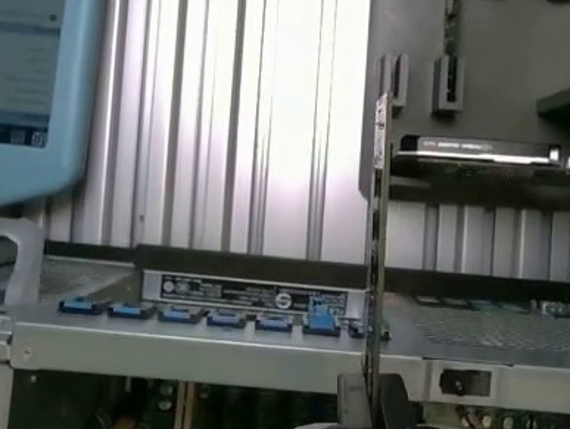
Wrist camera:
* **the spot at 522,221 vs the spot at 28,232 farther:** spot at 522,221
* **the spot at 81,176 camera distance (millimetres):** 374
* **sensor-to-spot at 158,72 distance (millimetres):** 393
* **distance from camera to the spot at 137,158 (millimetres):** 394
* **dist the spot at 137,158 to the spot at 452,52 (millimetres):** 222
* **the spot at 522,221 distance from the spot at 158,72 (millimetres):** 268
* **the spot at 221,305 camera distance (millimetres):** 380
